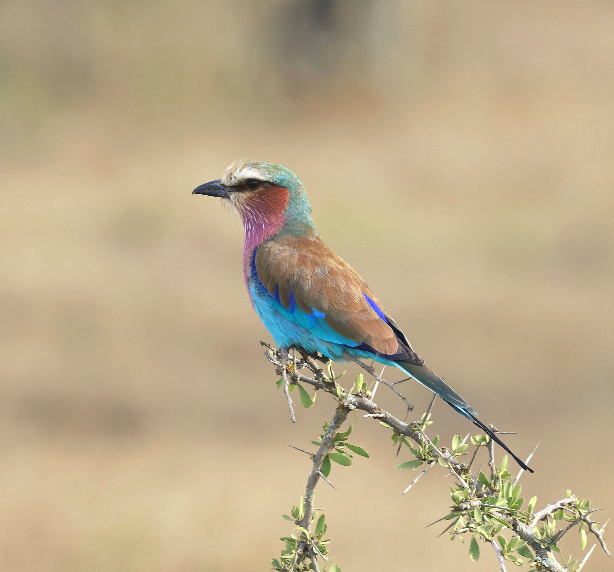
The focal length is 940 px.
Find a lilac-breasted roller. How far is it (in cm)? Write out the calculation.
Location: (315, 280)
Opposite edges: (221, 177), (528, 469)
Span in pixels = √((528 - 221)² + (469 - 177)²) = 424 px
Physical span ≈ 31.0 cm
Depth = focal length · physical span / span in pixels = 940 · 31.0 / 424 = 68.7 cm
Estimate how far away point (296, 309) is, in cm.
67.7
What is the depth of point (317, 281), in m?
0.674
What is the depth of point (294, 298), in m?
0.678
